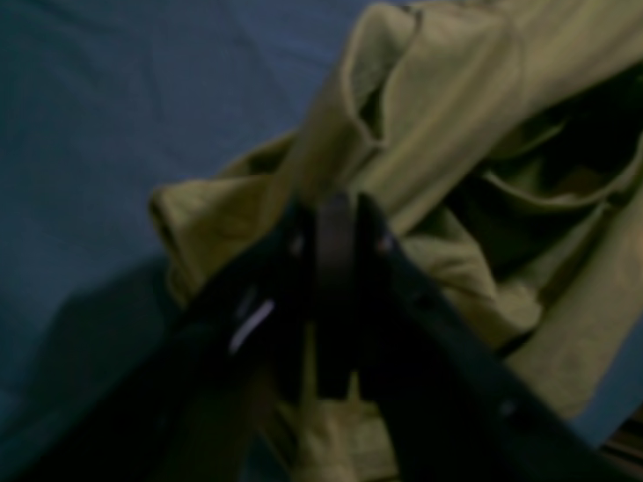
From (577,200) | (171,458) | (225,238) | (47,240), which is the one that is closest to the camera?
(171,458)

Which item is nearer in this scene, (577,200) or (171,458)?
(171,458)

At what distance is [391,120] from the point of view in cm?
14.3

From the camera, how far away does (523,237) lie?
21.2cm

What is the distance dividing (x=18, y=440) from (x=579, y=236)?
0.795 feet

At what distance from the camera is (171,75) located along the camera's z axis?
7.76 inches

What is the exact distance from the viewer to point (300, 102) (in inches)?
8.28

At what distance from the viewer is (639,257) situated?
0.214 metres

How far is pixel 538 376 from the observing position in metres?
0.197

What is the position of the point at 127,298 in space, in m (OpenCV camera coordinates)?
(-0.075, 0.023, 0.185)

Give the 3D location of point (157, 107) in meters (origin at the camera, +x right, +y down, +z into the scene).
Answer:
(-0.065, -0.053, 0.195)

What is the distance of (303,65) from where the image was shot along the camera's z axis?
0.697ft

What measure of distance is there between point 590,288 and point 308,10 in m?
0.173

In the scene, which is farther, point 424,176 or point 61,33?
point 61,33

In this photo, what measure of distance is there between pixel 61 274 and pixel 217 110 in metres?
0.088

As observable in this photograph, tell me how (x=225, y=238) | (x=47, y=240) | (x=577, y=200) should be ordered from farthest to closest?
(x=577, y=200) → (x=47, y=240) → (x=225, y=238)

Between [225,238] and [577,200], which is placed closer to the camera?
[225,238]

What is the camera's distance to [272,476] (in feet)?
0.635

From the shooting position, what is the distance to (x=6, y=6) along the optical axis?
183 millimetres

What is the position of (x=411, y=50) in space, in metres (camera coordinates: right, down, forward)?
(0.027, -0.056, 0.144)

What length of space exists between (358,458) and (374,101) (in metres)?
0.130

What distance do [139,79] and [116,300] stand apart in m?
0.087

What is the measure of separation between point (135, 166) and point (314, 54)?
0.296 feet
